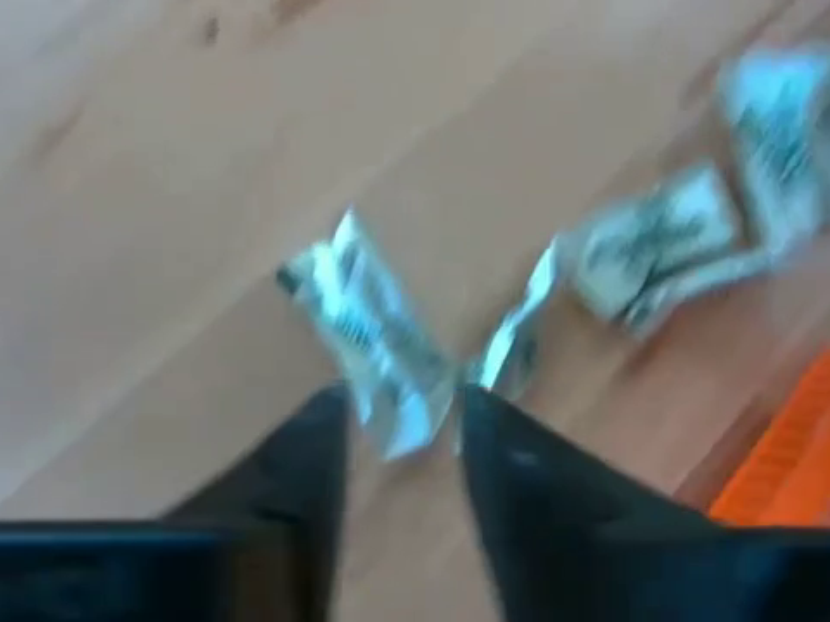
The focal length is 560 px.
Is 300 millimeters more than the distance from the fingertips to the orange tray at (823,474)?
yes

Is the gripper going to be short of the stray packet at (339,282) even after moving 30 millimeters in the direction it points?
yes

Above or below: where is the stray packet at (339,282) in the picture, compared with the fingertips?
above

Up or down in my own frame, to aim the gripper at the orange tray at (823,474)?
down

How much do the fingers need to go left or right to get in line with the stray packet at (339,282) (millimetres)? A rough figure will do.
left: 16 millimeters

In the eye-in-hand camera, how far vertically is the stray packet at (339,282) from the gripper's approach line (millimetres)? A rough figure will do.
up: 14 millimeters

